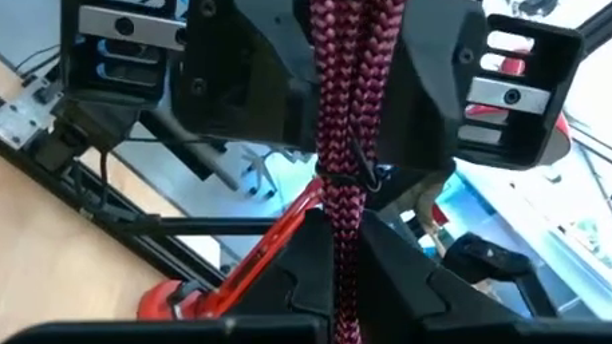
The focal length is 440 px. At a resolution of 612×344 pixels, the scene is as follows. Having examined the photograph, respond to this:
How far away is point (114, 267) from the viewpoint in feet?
1.925

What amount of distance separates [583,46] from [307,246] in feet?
0.459

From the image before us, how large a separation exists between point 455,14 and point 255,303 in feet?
0.378

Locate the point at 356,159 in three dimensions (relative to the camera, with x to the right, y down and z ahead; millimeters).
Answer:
(11, -3, 98)

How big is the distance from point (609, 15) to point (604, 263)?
5.343 metres

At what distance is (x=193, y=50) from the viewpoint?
0.135 meters

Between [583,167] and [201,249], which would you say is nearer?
[201,249]

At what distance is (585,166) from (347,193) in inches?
218.97

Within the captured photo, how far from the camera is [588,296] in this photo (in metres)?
4.887

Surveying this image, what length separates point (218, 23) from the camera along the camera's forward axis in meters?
0.132

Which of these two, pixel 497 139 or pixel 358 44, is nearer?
pixel 358 44

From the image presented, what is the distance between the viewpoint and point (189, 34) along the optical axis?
0.134 meters

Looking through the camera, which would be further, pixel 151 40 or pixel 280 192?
pixel 280 192

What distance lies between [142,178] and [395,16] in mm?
755

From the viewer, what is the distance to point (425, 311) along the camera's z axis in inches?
2.43

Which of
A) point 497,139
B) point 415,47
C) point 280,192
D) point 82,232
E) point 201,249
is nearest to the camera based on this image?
point 415,47

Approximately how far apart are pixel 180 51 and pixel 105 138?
1.497 ft

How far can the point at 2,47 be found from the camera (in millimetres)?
2067

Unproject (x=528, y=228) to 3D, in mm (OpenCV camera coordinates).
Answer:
(2510, 631, 4963)

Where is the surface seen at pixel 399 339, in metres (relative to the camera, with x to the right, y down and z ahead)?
(0.014, 0.025, 0.067)

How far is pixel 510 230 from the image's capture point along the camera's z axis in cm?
497.9

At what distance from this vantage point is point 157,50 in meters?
0.160

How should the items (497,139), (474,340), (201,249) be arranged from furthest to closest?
(201,249)
(497,139)
(474,340)
